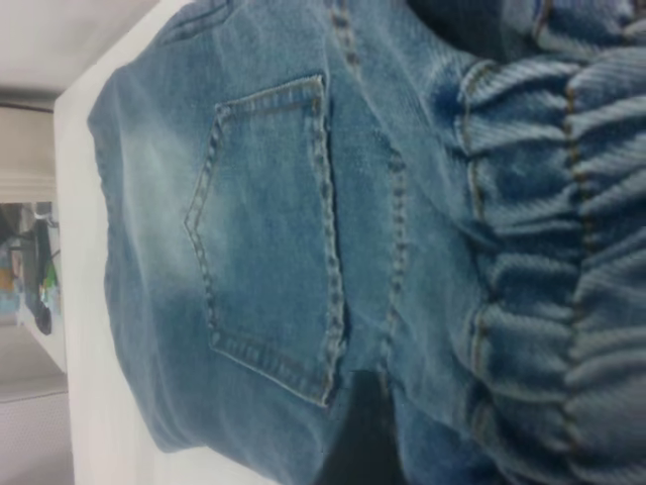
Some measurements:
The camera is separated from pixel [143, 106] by 35.4 cm.
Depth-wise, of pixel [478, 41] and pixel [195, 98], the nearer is pixel [478, 41].
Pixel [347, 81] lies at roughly 19.3 cm from the camera.
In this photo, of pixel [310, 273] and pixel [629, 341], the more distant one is pixel [310, 273].
